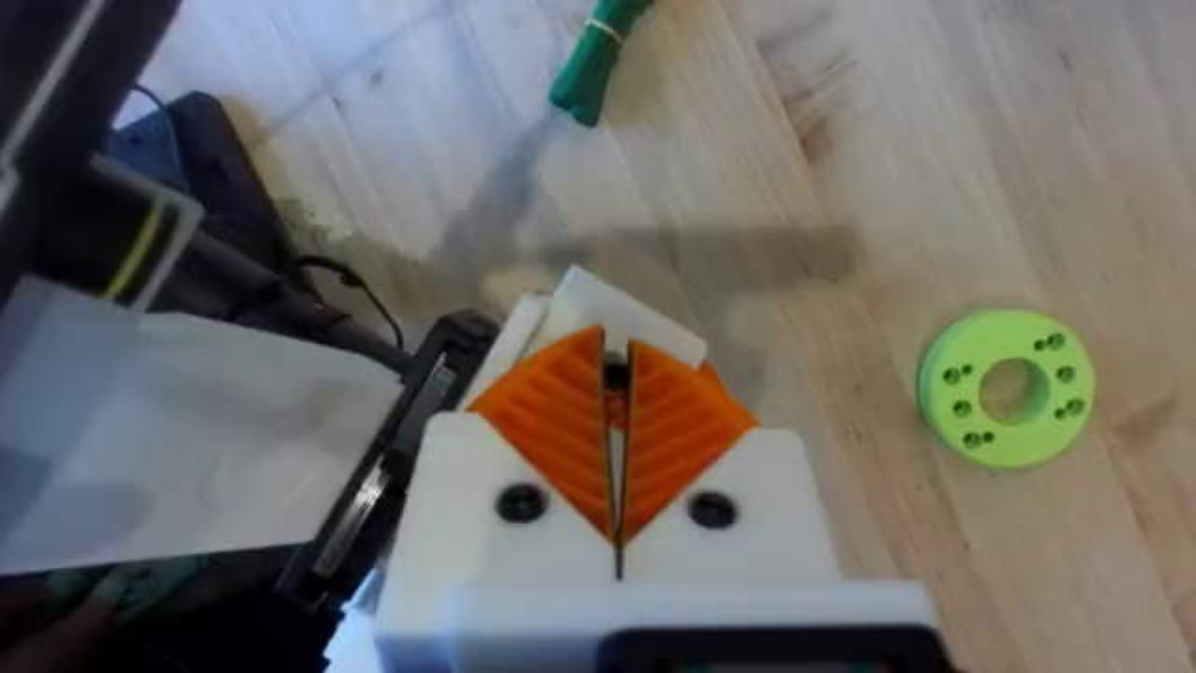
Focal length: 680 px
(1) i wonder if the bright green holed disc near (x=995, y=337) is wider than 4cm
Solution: yep
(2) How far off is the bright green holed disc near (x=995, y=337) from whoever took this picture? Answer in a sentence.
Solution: In this image, the depth of the bright green holed disc near (x=995, y=337) is roughly 370mm.
